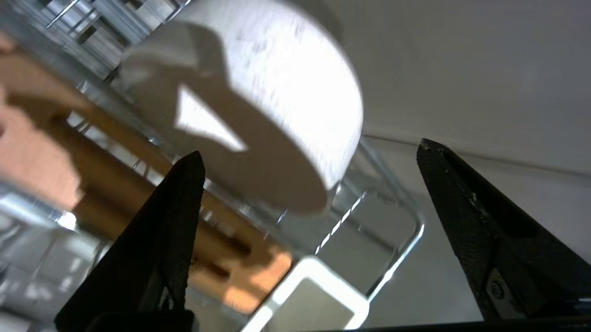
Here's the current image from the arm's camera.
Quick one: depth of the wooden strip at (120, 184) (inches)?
It's about 5.5 inches away.

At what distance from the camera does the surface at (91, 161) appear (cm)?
13.3 centimetres, roughly.

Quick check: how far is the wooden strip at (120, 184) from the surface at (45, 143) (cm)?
~3.3 centimetres

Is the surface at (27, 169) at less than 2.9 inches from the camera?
No.

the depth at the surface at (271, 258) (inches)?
The camera is 6.7 inches from the surface at (271, 258).

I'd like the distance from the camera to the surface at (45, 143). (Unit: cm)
12.6 centimetres or so.

